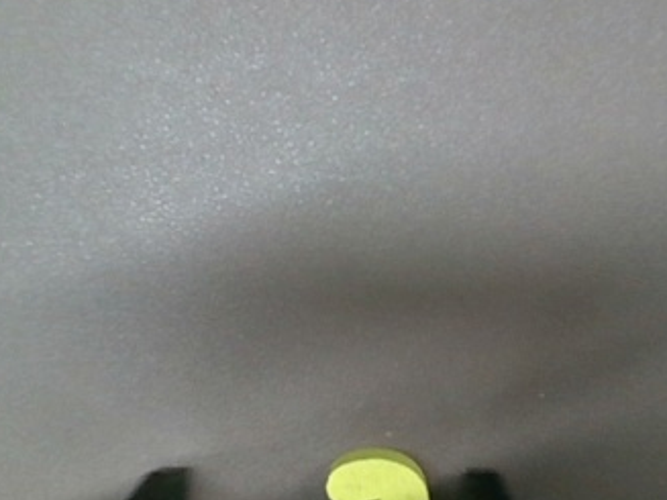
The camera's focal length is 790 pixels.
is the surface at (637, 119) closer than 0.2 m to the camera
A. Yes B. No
A
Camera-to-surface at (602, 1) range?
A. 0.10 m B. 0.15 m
B
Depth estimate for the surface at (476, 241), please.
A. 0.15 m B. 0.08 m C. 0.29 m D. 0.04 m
A
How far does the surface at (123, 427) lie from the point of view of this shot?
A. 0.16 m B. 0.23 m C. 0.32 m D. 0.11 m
A
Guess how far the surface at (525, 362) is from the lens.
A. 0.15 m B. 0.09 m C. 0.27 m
A
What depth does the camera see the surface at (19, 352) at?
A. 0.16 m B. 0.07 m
A
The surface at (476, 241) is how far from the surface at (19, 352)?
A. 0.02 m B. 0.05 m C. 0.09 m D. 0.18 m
C
